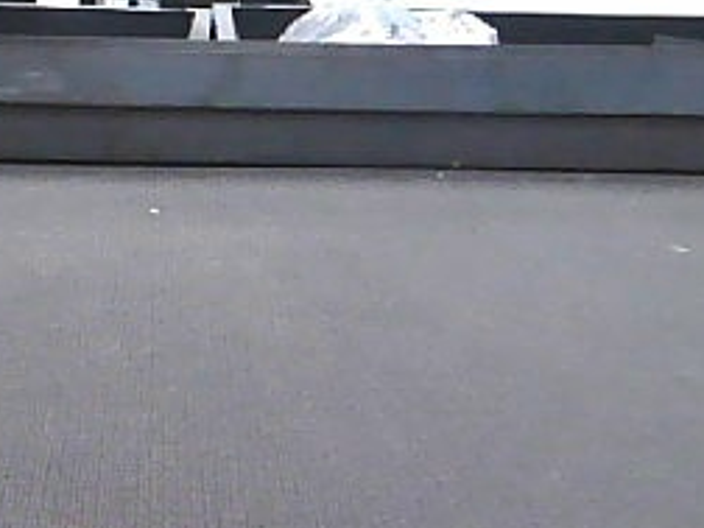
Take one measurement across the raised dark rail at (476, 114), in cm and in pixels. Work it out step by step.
True size ≈ 8.1 cm
Edge pixels: (476, 168), (478, 48)
Size in pixels = sqrt((478 - 476)^2 + (168 - 48)^2) = 120 px
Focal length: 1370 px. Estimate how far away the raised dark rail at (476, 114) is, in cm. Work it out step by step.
Distance = focal length * true size / size in pixels = 1370 * 8.1 / 120 = 92.5 cm
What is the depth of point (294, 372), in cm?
60.0
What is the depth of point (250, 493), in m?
0.496
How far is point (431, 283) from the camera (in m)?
0.719
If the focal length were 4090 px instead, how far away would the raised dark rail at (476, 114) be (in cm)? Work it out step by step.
Distance = focal length * true size / size in pixels = 4090 * 8.1 / 120 = 276.1 cm
